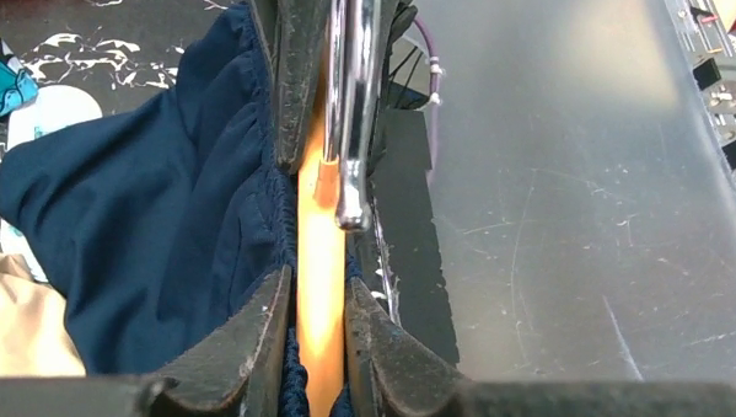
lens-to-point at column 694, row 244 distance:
0.582 m
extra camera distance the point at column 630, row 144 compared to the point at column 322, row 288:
0.489 m
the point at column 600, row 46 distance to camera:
0.654 m
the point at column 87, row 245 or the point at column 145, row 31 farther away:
The point at column 145, row 31
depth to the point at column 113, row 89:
0.446 m
